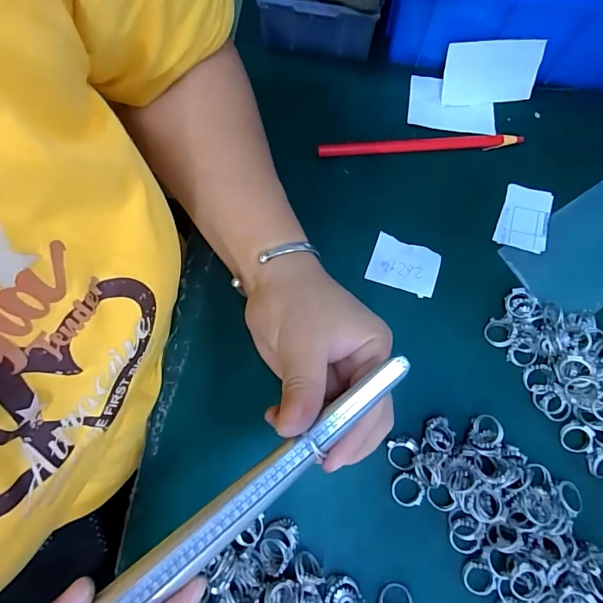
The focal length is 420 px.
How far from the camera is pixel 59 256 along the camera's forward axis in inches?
6.26

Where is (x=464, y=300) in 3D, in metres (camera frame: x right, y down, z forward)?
(0.124, -0.001, 0.312)

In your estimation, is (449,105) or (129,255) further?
(449,105)

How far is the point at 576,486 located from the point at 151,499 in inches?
11.71

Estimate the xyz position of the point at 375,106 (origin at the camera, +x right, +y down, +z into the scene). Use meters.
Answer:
(0.063, -0.163, 0.347)

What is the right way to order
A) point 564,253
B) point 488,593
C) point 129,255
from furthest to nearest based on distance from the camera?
point 564,253 → point 488,593 → point 129,255

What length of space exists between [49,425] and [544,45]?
41.6 cm

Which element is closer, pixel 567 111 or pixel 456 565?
pixel 456 565

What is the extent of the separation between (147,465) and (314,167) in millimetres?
257

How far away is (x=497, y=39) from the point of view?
0.316m

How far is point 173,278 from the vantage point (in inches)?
8.80

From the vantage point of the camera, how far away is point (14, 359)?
0.169 metres

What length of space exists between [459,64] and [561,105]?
0.326 feet

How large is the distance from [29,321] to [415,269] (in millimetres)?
249

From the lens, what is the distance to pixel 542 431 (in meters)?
0.295

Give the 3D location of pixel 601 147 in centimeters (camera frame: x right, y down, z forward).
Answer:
(24.8, -12.7, 33.6)

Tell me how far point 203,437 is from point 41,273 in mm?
200

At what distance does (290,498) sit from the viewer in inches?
11.24

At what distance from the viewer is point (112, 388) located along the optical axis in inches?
8.28

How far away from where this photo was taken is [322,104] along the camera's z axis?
34.9 centimetres

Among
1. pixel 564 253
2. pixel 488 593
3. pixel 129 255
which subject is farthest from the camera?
pixel 564 253

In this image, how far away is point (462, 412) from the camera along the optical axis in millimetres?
297

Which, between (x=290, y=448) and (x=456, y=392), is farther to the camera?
(x=456, y=392)
